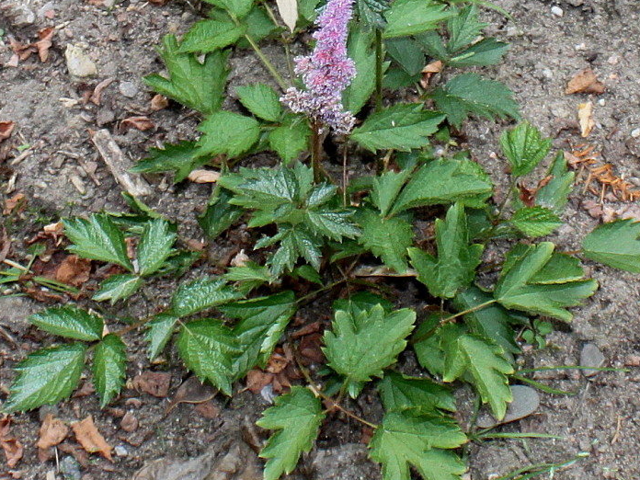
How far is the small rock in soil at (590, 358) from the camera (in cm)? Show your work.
Edges: (590, 342), (590, 377)
Physical span ~ 8.8 cm
Apparent span = 377 - 342 = 35 px
Focal length ~ 850 px
Distance = focal length * physical span / apparent span = 850 * 8.8 / 35 = 213.7 cm
